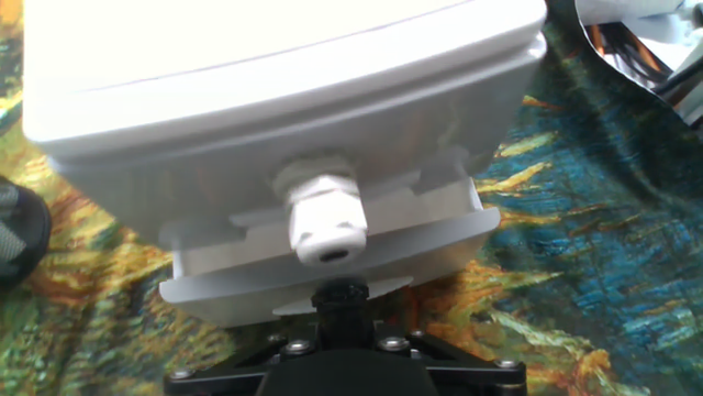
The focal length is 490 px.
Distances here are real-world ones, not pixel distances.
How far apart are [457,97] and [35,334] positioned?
30.7 centimetres

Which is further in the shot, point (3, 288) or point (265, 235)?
point (3, 288)

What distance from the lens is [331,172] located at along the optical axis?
0.566 ft

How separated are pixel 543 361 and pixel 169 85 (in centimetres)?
26.4

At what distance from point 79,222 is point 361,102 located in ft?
0.902

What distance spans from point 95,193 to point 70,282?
0.655ft

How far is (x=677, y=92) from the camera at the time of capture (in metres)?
0.305

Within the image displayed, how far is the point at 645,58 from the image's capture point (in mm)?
377

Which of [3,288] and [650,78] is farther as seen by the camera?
[650,78]

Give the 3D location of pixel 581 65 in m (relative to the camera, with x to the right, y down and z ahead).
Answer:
(0.171, -0.096, 0.377)

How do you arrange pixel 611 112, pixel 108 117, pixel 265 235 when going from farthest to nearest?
pixel 611 112 → pixel 265 235 → pixel 108 117

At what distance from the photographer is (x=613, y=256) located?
1.073 ft

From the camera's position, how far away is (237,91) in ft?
0.498

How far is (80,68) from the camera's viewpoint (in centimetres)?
15.5

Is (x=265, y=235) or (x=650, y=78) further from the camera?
(x=650, y=78)

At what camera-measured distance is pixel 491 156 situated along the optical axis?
0.229 metres

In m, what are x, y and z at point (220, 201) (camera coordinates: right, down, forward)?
(-0.052, 0.003, 0.191)

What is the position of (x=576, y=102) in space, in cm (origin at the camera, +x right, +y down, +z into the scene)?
(16.6, -6.8, 37.4)

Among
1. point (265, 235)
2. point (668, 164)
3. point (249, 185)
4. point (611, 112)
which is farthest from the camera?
point (611, 112)

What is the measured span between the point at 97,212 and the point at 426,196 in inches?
9.52

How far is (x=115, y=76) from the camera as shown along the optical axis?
0.503 feet

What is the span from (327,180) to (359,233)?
21mm

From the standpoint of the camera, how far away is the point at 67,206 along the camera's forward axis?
353 millimetres
